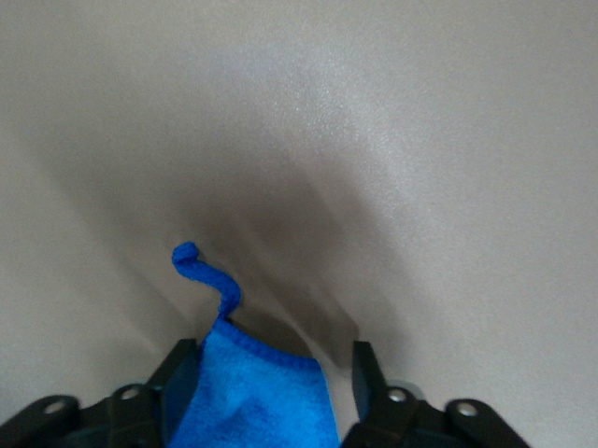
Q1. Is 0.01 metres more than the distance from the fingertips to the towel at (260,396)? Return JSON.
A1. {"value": false}

